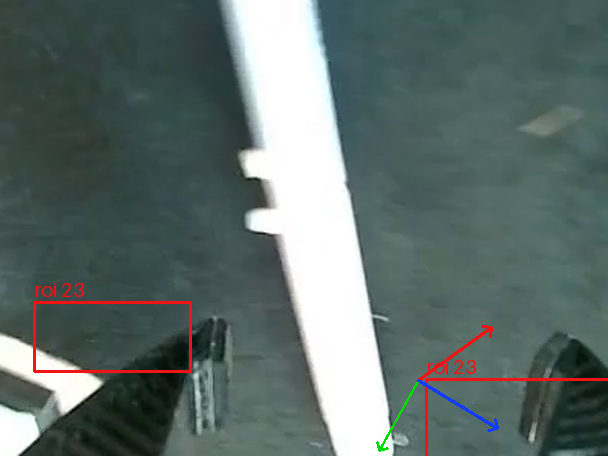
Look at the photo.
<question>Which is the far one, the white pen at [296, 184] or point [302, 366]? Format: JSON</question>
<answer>{"result": "point [302, 366]"}</answer>
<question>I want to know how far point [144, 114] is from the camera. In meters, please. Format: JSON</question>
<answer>{"result_m": 0.151}</answer>
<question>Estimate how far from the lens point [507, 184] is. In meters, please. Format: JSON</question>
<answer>{"result_m": 0.157}</answer>
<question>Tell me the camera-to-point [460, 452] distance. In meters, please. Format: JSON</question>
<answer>{"result_m": 0.198}</answer>
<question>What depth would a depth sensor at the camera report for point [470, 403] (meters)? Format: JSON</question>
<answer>{"result_m": 0.189}</answer>
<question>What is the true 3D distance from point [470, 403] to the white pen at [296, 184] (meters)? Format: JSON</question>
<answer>{"result_m": 0.079}</answer>
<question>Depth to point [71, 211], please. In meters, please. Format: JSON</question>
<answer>{"result_m": 0.165}</answer>
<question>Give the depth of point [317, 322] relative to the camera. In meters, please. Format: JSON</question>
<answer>{"result_m": 0.176}</answer>
